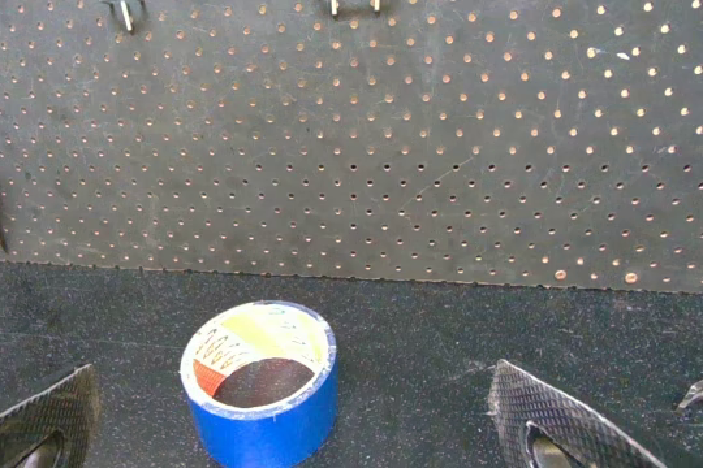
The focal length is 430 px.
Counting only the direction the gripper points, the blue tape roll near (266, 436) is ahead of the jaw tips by 7 cm.
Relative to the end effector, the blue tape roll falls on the left.
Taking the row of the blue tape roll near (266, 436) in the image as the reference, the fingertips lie above it.
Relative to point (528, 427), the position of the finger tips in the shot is higher.
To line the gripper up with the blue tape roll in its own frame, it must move 12 cm down.
